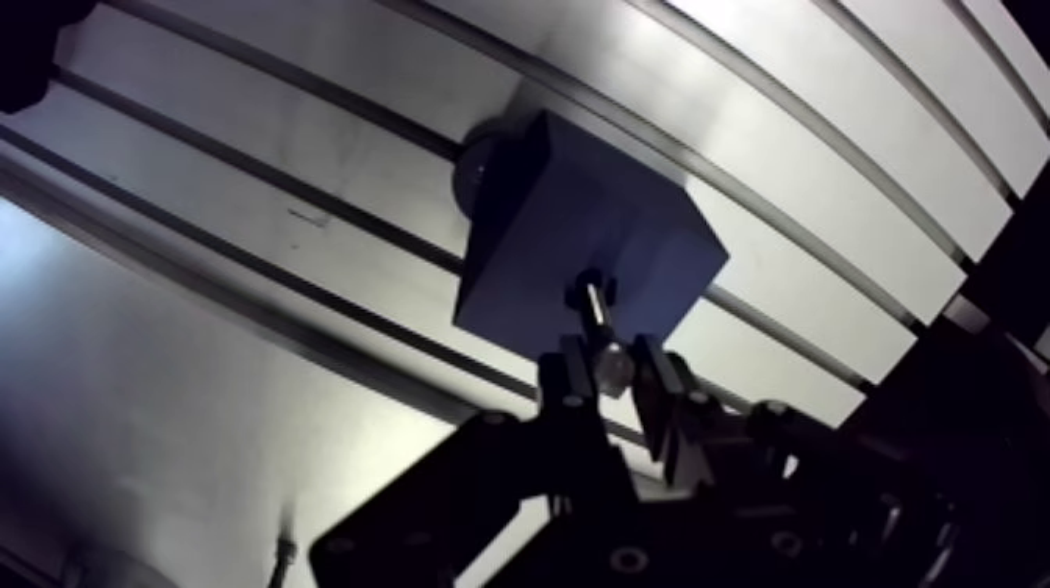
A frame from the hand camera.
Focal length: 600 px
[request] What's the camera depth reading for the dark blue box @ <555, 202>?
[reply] Looking through the camera, the dark blue box @ <555, 202> is about 19.6cm away.
